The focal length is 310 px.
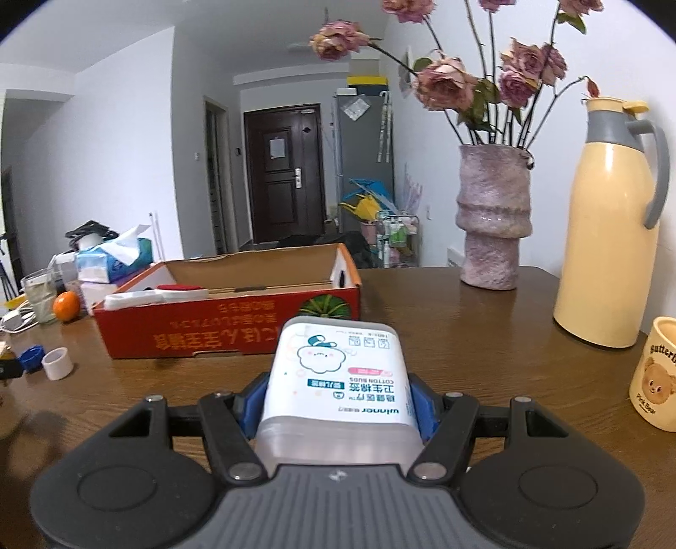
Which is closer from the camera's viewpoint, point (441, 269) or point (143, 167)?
point (441, 269)

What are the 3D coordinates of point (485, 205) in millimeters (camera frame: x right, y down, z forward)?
(226, -154, 435)

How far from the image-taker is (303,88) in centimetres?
388.0

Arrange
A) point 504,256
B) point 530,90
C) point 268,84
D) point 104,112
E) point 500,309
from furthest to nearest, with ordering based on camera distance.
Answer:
point 268,84 → point 104,112 → point 504,256 → point 500,309 → point 530,90

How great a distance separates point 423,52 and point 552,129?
1312 millimetres

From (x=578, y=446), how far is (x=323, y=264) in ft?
1.643

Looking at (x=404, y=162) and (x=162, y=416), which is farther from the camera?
(x=404, y=162)

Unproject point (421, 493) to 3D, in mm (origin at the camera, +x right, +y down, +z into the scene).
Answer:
(15, 35, 50)

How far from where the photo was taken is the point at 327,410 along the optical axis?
4.06 inches

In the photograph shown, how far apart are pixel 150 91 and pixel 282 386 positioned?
3260 millimetres

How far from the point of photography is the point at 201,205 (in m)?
3.048

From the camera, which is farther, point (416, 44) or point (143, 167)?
point (143, 167)

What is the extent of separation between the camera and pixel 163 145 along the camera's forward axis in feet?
7.326

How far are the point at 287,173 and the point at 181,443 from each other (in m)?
4.787

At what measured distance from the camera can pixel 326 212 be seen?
469.4 centimetres

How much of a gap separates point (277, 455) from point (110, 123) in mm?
3488

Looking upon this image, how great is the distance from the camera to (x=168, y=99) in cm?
206.7

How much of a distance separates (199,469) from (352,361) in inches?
3.13

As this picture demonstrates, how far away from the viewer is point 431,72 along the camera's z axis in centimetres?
28.1

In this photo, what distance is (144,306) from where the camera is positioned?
0.301 meters

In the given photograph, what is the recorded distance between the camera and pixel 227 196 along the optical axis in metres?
3.764

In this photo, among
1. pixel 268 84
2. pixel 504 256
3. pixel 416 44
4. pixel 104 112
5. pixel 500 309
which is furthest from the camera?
pixel 268 84

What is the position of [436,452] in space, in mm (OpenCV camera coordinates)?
(22, 34, 64)
